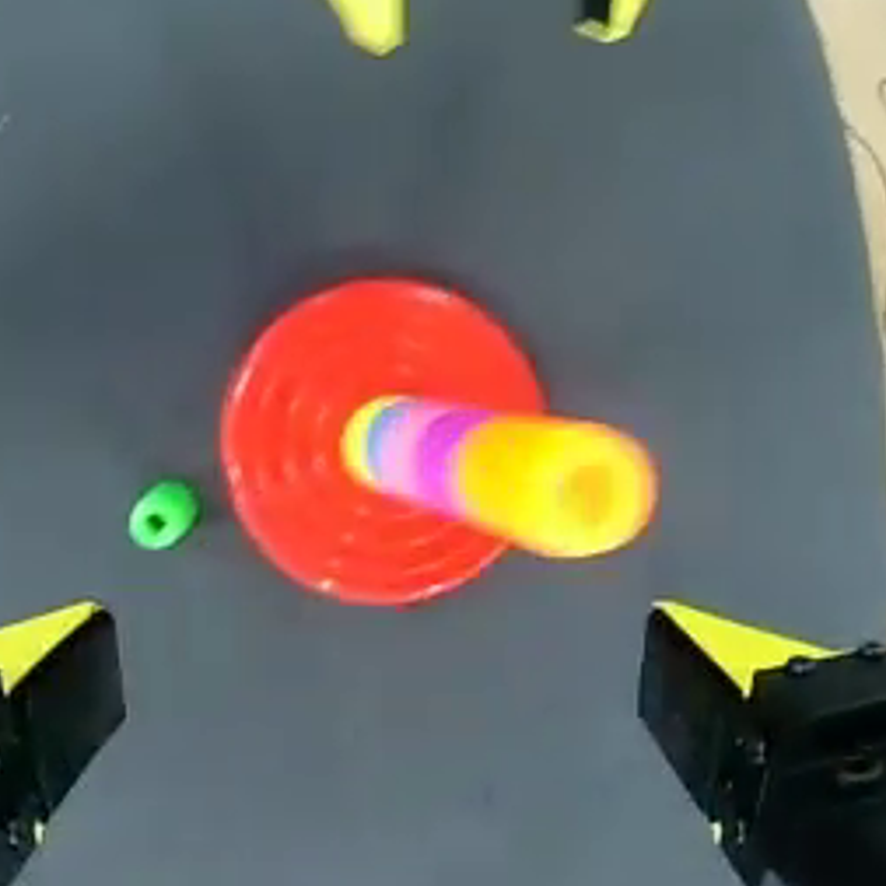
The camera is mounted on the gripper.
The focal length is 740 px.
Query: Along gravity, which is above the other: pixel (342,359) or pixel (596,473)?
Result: Pixel (596,473).
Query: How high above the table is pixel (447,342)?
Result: ~0.9 in.
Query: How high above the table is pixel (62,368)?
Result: ~0.0 in.
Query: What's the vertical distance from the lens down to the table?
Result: ~15.7 in.
